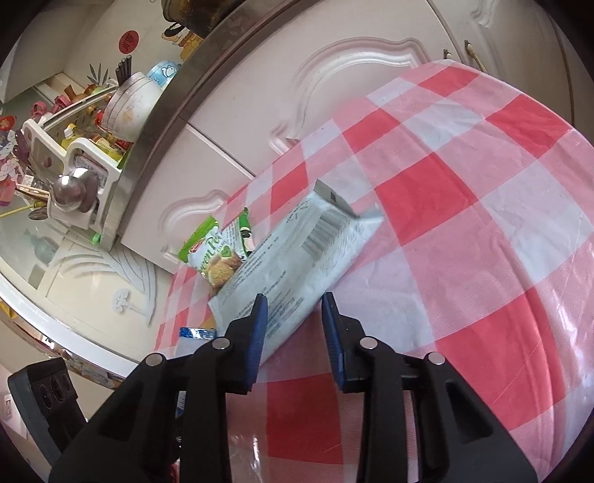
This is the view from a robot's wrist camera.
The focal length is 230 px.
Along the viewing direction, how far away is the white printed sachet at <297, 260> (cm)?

14.0

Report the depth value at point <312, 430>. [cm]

9.5

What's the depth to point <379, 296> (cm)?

11.6

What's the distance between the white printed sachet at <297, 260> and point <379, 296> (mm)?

54

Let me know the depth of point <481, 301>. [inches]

2.9

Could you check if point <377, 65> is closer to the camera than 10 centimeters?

no

